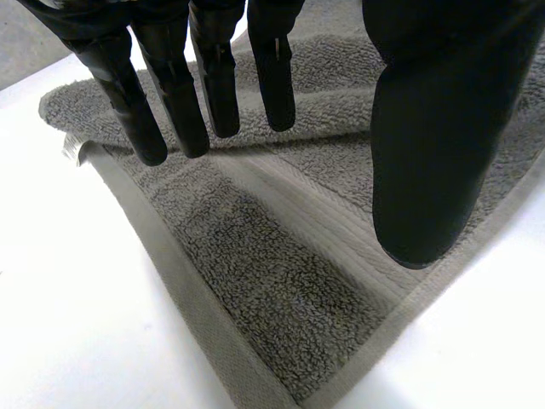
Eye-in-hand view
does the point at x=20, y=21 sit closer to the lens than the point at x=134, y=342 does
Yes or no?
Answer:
No.
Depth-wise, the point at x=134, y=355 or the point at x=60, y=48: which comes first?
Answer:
The point at x=134, y=355.
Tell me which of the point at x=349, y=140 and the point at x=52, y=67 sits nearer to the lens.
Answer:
The point at x=349, y=140.
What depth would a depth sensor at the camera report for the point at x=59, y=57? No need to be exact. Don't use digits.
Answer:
Six hundred eighty-nine millimetres.
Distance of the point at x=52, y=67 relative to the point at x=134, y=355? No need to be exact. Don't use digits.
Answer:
Seven hundred eighteen millimetres.
